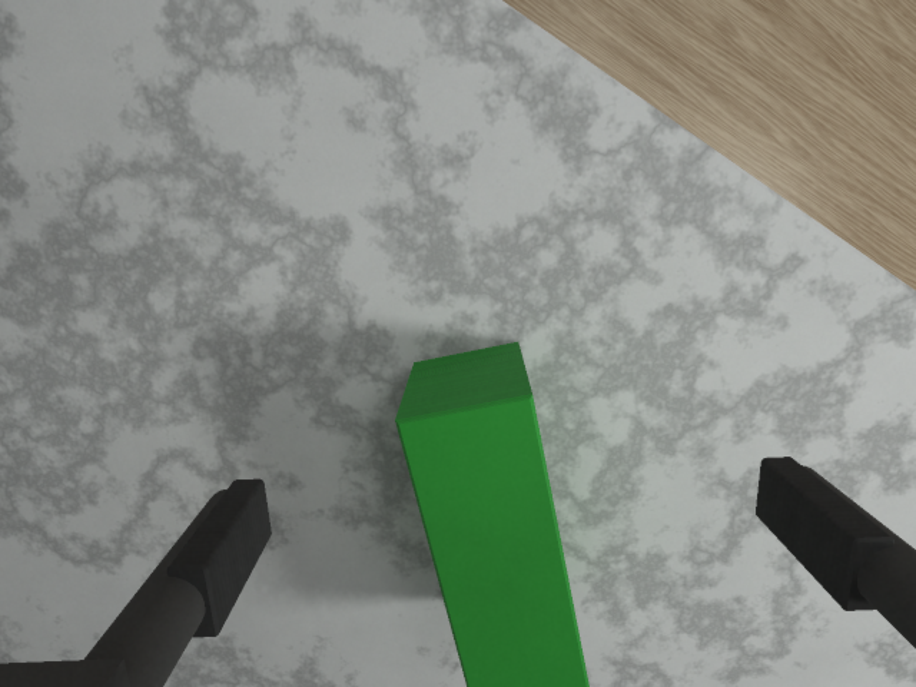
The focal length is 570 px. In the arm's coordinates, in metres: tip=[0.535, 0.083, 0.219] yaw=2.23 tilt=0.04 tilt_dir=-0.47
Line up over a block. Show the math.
Block: pixel (491, 518)
Spot straight below the gripper: (492, 331)
Offset right in the picture ~ -0.004 m
Offset up in the picture ~ -0.053 m
Picture right, in the arm's axes = (cos(yaw), sin(yaw)) = (cos(2.23), sin(2.23)) = (-0.612, 0.790)
Picture up, in the arm's axes = (-sin(yaw), cos(yaw)) = (-0.790, -0.612)
Move = offset right * picture right + offset up * picture up = -0.004 * (-0.612, 0.790) + (-0.053) * (-0.790, -0.612) = (0.044, 0.029) m
Target = tip + move = (0.535, 0.083) + (0.044, 0.029) = (0.579, 0.112) m
Length of the move = sqrt(0.044**2 + 0.029**2) = 0.053 m
Lined up before moving (within 0.02 m)? 0.053 >= 0.02, so no
